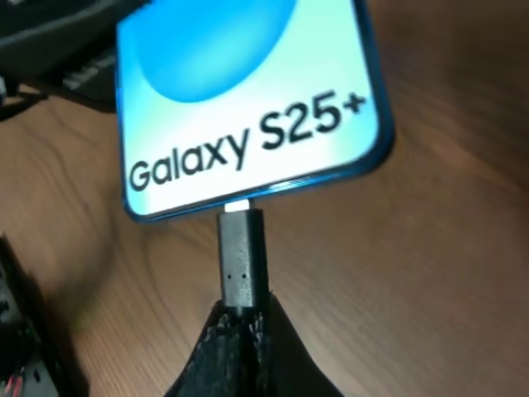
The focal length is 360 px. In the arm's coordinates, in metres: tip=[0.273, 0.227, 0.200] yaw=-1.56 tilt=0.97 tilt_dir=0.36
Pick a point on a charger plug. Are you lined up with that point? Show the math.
Charger plug: at (241, 263)
Going straight down, the gripper lands at: (364, 356)
Error right in the image ≈ 0.009 m, after correcting for the viewing angle (in raw pixels, the point is left of the landing spot)
Error up in the image ≈ 0.013 m
Image right, in the arm's axes = (cos(yaw), sin(yaw)) = (cos(-1.56), sin(-1.56)) = (0.011, -1.000)
Image up, in the arm's axes = (-sin(yaw), cos(yaw)) = (1.000, 0.011)
Move = error right · image right + error up · image up = 0.009 · (0.011, -1.000) + 0.013 · (1.000, 0.011) = (0.013, -0.009) m
New position = tip + move = (0.273, 0.227) + (0.013, -0.009) = (0.286, 0.218) m
Length of the move = √(0.013² + (-0.009)²) = 0.016 m
Lined up (within 0.02 m)? 0.016 < 0.02, so yes
